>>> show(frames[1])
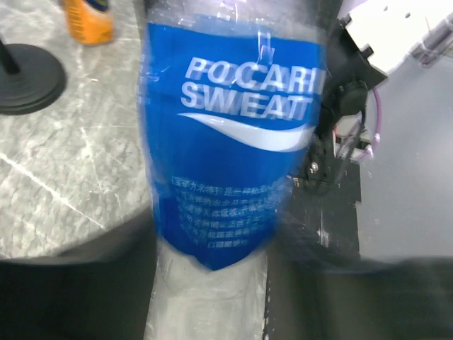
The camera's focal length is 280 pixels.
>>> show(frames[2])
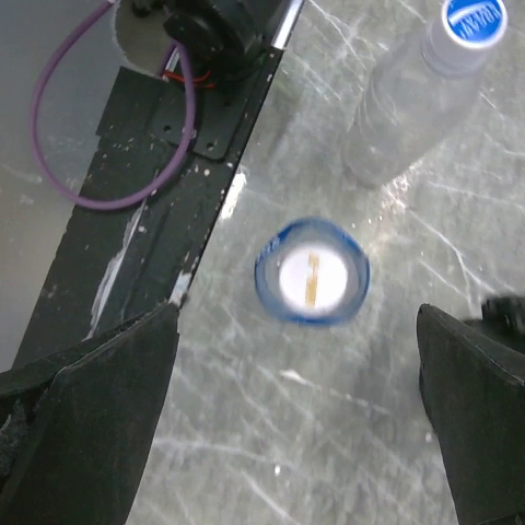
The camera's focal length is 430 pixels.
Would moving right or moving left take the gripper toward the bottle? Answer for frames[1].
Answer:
Left.
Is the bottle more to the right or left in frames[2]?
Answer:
Right.
